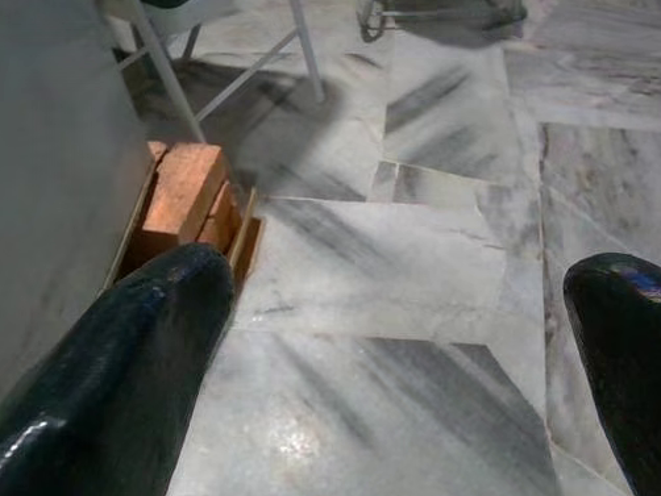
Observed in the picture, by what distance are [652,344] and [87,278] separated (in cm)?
68.8

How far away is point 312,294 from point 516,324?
365 mm

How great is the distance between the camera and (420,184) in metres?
1.140

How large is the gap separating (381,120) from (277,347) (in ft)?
2.115

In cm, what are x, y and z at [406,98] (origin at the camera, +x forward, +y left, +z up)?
(133.9, -19.2, 38.1)

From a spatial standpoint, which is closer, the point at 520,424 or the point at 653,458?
the point at 653,458

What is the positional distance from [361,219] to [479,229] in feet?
0.785

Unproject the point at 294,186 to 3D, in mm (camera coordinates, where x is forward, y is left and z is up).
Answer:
(1139, 77, 132)

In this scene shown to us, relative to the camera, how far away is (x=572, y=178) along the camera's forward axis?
3.782 feet

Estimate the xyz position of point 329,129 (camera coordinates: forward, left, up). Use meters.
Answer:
(1.260, 0.001, 0.281)

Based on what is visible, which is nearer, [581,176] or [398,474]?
[398,474]

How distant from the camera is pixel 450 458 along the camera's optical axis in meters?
0.787

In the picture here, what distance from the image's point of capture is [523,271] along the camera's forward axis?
3.262 feet

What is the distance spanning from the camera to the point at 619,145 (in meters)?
1.223

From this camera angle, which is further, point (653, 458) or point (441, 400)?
point (441, 400)

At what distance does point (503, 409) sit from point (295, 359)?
34.3 centimetres

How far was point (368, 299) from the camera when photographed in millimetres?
959

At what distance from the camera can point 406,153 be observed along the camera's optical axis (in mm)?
1204

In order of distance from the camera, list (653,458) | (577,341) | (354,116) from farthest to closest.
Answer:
1. (354,116)
2. (577,341)
3. (653,458)

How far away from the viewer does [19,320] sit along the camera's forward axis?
0.544m

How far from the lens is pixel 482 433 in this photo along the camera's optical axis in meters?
0.810

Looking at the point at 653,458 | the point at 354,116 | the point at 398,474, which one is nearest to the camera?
the point at 653,458

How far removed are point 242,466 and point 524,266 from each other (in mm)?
611
